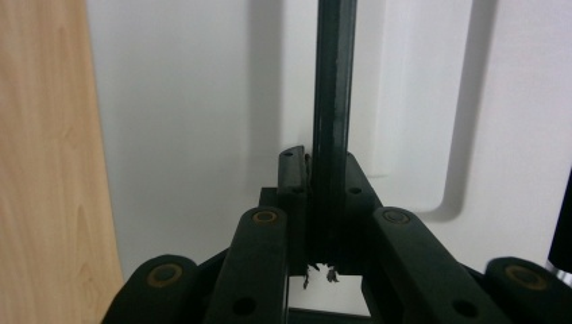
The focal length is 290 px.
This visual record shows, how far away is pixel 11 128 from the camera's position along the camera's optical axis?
29.2 cm

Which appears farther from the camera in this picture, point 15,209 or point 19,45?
point 15,209

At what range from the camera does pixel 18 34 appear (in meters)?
0.268

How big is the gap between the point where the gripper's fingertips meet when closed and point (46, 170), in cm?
32.5

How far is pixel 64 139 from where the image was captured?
0.296m

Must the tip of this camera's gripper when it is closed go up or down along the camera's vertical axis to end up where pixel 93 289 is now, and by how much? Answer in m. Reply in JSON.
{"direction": "down", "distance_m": 0.144}

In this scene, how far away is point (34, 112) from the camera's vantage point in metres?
0.288

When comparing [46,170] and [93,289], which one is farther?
[93,289]

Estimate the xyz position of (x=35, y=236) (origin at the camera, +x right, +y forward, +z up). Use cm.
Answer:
(-28.2, 32.8, -8.4)

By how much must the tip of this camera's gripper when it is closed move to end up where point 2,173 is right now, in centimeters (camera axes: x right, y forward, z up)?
(-30.8, 19.2, -0.4)

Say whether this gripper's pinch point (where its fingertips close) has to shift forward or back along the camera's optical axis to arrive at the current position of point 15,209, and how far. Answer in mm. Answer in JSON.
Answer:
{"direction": "forward", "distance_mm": 205}

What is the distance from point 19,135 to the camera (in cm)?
29.4

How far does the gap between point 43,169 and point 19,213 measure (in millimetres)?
64

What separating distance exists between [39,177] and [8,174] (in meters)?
0.031

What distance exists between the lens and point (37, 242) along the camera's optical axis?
1.080 ft

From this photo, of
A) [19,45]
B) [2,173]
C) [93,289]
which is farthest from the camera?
[93,289]

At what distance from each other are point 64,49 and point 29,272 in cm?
26.0

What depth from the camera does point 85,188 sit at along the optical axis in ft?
1.021

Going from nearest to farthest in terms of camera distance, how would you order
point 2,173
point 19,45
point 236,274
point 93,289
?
1. point 236,274
2. point 19,45
3. point 2,173
4. point 93,289

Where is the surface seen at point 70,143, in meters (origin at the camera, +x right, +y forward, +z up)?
(-0.220, 0.297, 0.019)

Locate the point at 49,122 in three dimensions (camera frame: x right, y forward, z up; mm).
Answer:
(-237, 290, 40)

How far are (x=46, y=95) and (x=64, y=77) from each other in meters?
0.027

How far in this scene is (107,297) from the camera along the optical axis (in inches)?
13.69

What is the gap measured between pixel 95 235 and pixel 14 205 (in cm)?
8.9

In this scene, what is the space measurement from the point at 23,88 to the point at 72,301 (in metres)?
0.249

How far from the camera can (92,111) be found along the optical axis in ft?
0.945
